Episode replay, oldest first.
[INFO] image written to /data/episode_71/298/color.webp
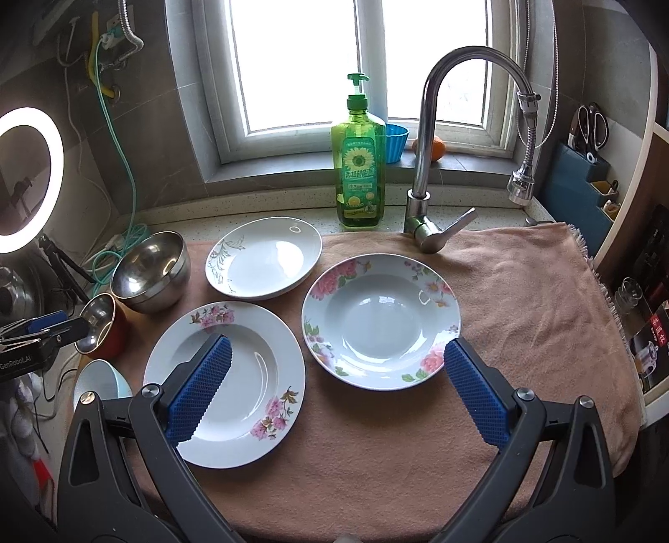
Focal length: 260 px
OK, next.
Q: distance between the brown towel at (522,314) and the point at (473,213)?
16.1 centimetres

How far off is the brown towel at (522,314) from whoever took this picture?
28.3 centimetres

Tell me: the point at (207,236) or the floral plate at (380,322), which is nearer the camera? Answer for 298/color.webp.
the floral plate at (380,322)

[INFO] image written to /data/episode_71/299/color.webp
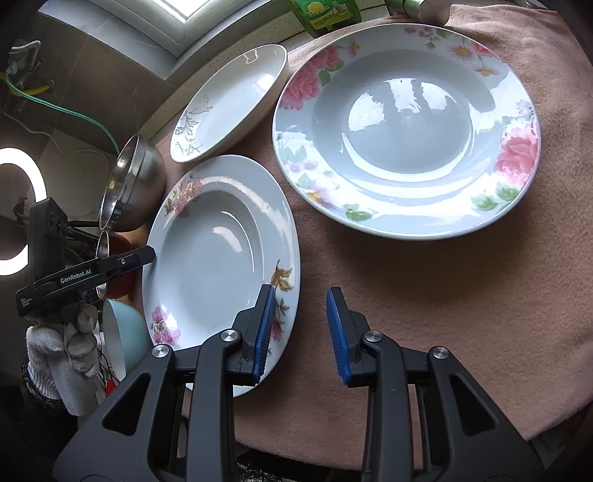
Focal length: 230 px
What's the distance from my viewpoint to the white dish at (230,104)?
24.6 centimetres

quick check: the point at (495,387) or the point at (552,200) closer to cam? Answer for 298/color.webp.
the point at (495,387)

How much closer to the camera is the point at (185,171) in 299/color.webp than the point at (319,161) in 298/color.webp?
28.3 centimetres

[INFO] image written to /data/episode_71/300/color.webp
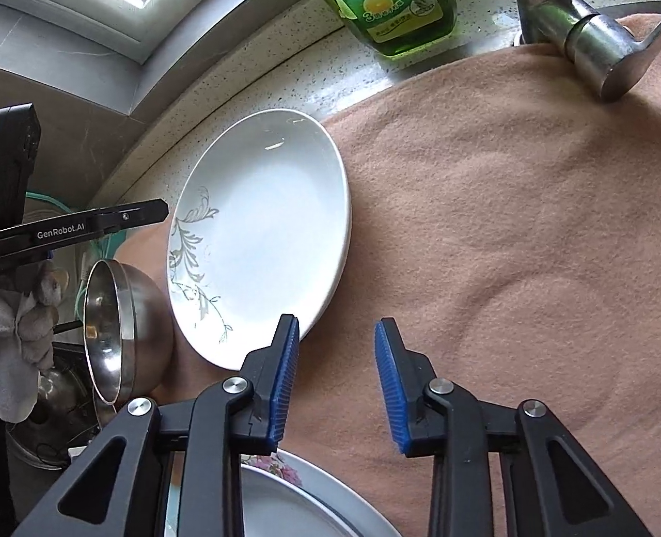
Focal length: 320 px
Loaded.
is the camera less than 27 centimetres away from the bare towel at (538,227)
yes

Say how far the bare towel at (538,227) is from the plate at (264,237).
17.5 centimetres

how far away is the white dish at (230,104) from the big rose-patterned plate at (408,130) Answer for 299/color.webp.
21.9 centimetres

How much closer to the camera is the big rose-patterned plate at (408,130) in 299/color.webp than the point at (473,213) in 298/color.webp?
20.1 centimetres

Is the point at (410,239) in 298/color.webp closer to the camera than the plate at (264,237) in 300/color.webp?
no

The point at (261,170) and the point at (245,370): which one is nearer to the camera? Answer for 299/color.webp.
the point at (245,370)

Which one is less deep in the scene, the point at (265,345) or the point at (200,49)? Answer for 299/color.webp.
the point at (265,345)

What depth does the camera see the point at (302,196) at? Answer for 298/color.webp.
53.4 centimetres

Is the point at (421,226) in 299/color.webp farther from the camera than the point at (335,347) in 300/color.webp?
no

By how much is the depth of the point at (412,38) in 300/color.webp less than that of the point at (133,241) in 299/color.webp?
10.8 centimetres

